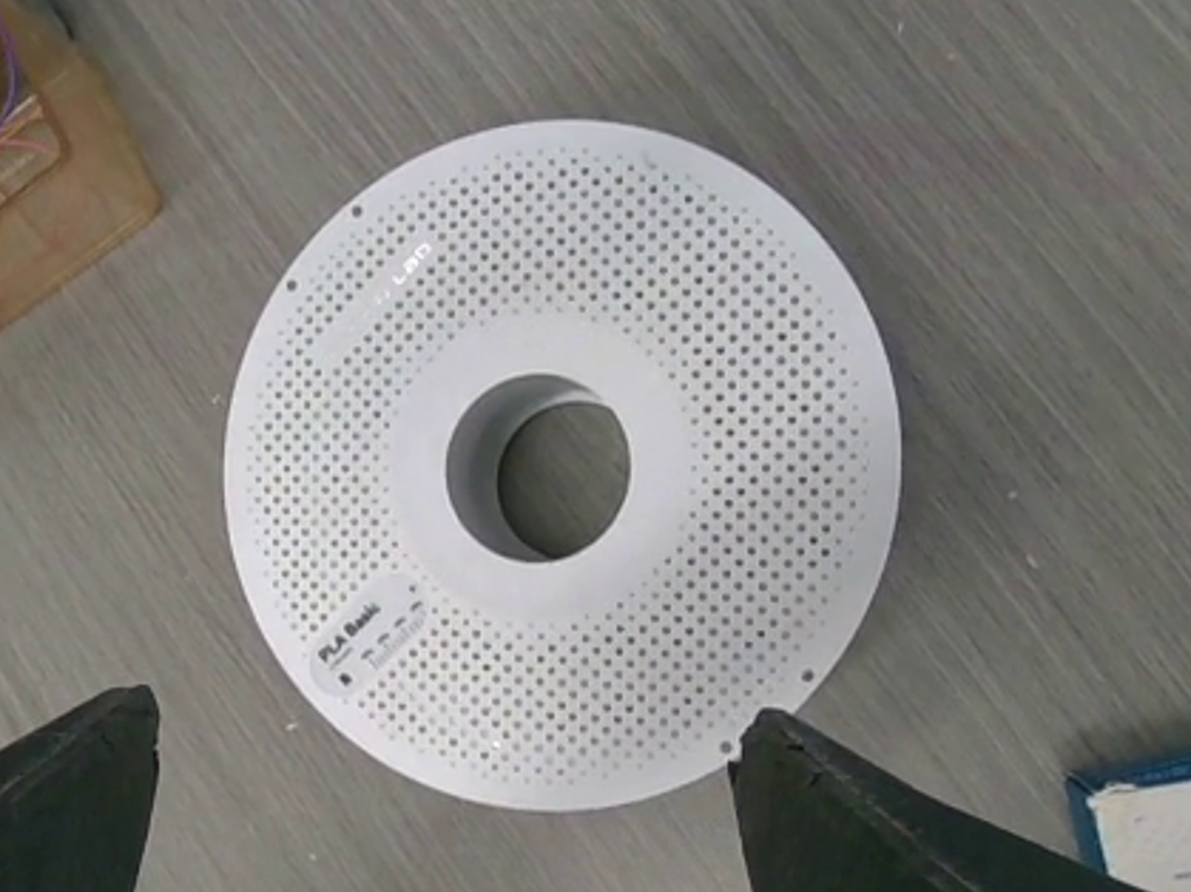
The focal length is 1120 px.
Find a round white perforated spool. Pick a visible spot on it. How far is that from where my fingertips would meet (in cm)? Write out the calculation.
Where the fingertips would meet: at (441, 724), depth ≈ 14.9 cm
Round white perforated spool: at (535, 265), depth ≈ 32.0 cm
Ahead = object depth - fingertip depth = 32.0 - 14.9 = 17.1 cm
Right of the fingertips ≈ 2.4 cm
Down from the fingertips ≈ -11.1 cm
Distance = √(ahead² + right² + down²) = √(17.1² + 2.4² + (-11.1)²) = 20.5 cm
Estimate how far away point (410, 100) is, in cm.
39.8
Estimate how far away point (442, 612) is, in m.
0.332
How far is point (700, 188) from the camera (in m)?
0.307
